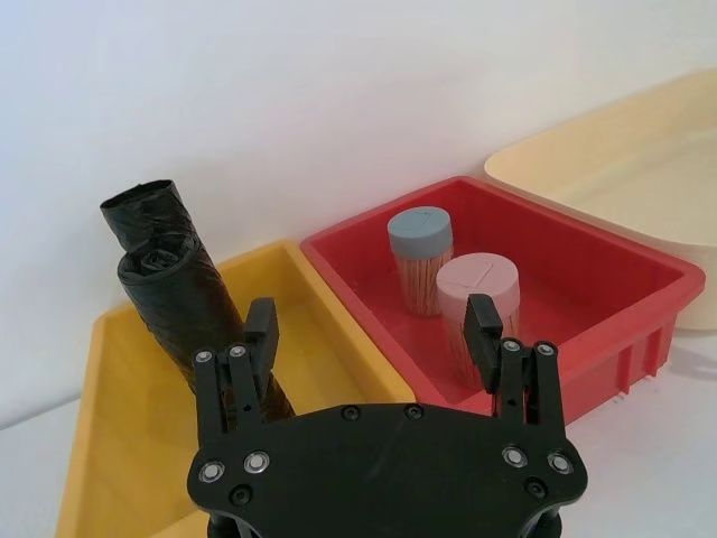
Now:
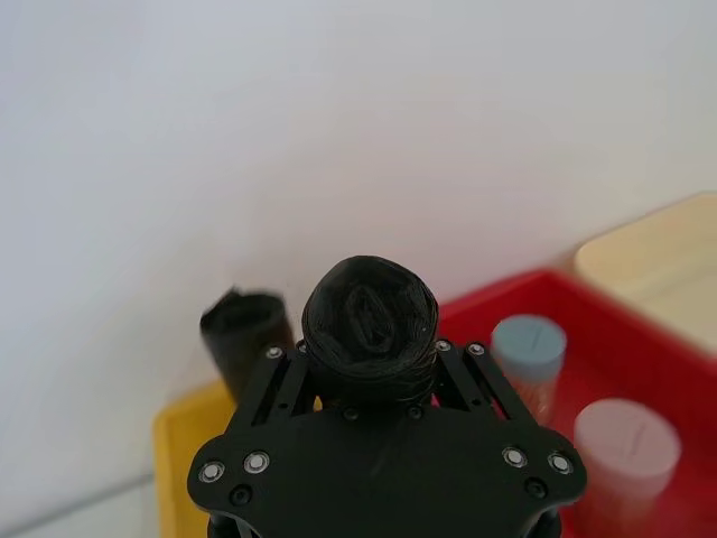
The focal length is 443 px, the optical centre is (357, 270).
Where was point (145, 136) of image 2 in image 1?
[43, 50]
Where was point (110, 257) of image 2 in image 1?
[34, 166]
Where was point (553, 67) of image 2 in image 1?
out of view
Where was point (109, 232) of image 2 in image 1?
[29, 142]
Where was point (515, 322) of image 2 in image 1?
[412, 211]
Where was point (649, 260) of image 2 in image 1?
[569, 169]
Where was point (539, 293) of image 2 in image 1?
[453, 199]
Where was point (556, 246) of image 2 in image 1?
[468, 156]
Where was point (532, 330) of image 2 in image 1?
[423, 214]
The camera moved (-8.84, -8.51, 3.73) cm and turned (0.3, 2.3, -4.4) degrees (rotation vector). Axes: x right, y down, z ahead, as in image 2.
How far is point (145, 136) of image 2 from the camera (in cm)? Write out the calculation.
Match in image 1: (43, 50)
Lens distortion: small
With the camera's turn undone = (43, 50) rotated by (-0.3, -2.3, 4.4) degrees = (35, 22)
Shift in y = 22 - 136 = -114 px
Pixels from centre = 22 - 270 = -248 px
Depth = (focal length * move down - pixels from centre * move ahead) / shift = (443 * (-8.51) - (-248) * 3.73) / (-114) = (-3769.93 - (-925.04)) / (-114) = -2844.89 / (-114) = 25.0 cm
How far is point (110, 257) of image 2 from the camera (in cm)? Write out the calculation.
Match in image 1: (34, 166)
Lens distortion: small
With the camera's turn undone = (34, 166) rotated by (-0.3, -2.3, 4.4) degrees = (16, 139)
Shift in y = 139 - 257 = -118 px
Pixels from centre = 139 - 270 = -131 px
Depth = (focal length * move down - pixels from centre * move ahead) / shift = (443 * (-8.51) - (-131) * 3.73) / (-118) = (-3769.93 - (-488.63)) / (-118) = -3281.3 / (-118) = 27.8 cm
